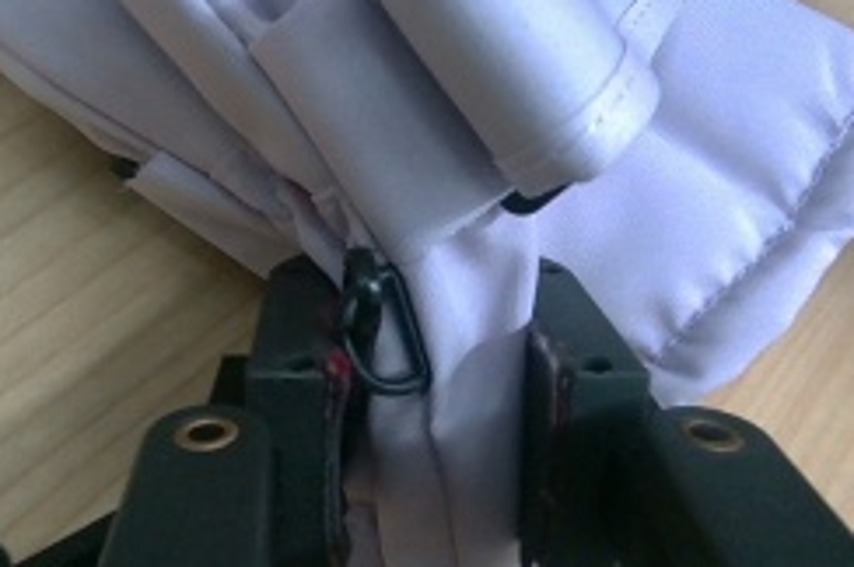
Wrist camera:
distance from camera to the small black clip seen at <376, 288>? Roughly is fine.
0.08m
